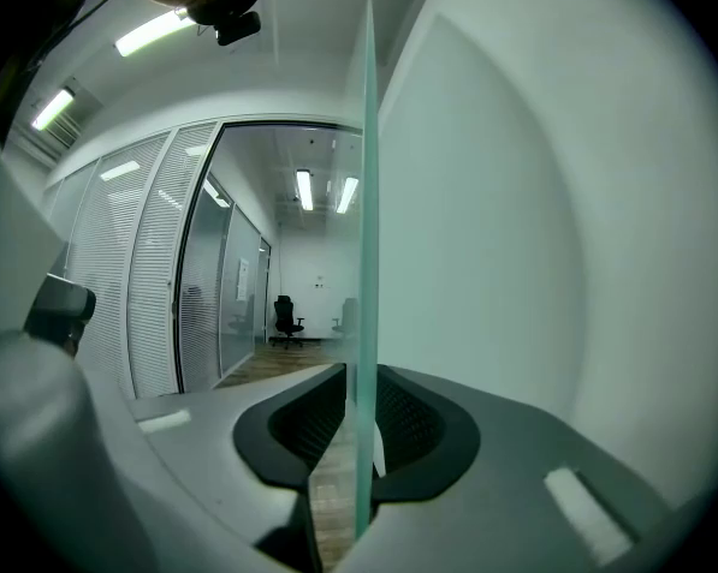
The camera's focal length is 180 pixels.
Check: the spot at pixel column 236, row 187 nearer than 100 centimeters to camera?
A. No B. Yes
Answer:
A.
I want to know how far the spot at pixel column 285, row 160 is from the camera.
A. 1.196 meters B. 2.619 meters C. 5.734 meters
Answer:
B.
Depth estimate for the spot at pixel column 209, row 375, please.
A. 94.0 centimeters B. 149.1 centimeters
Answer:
B.
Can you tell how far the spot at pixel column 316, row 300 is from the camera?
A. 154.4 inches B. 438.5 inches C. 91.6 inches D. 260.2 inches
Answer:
A.
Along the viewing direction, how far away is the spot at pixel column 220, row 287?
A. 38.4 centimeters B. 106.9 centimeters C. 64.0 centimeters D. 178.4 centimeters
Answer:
D.
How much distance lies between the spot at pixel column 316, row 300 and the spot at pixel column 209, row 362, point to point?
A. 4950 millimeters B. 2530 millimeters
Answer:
B.
